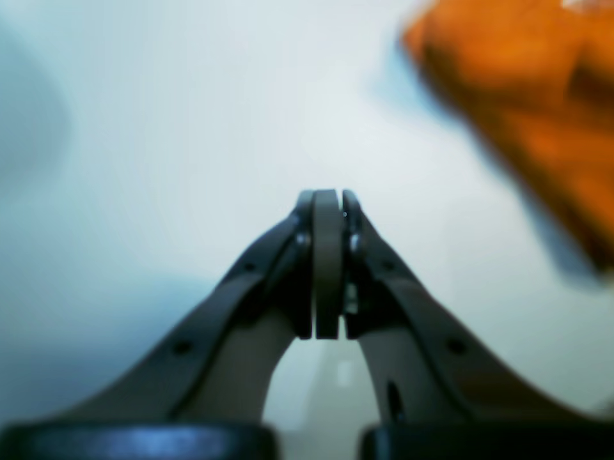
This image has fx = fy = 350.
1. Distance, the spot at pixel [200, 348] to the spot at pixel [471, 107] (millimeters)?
222mm
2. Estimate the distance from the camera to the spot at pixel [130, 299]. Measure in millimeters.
275mm
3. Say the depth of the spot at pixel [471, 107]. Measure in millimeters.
218mm
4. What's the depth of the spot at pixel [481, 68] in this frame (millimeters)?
216mm
